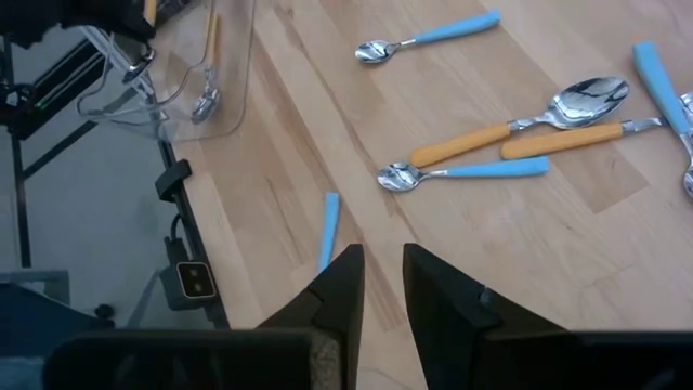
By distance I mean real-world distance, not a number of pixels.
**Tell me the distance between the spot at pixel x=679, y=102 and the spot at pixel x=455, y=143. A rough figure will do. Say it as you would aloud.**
eighteen centimetres

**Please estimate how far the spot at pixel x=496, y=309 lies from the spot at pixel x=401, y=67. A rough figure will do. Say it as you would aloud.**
thirty-seven centimetres

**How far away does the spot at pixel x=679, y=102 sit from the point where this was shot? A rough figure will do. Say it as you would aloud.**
twenty-eight centimetres

